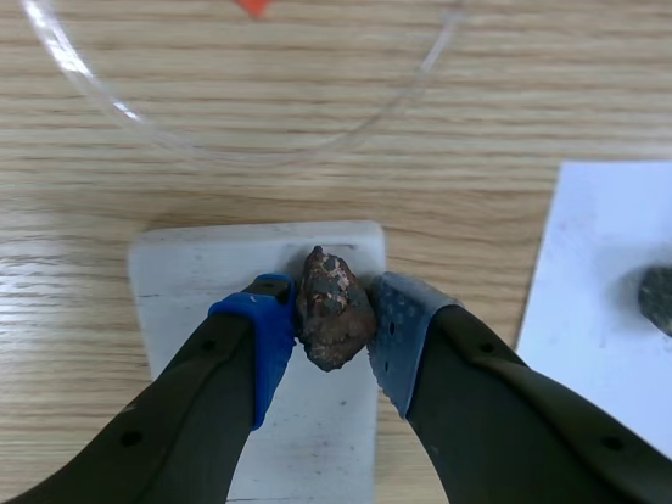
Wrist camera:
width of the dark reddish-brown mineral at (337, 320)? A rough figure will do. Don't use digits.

Nineteen millimetres

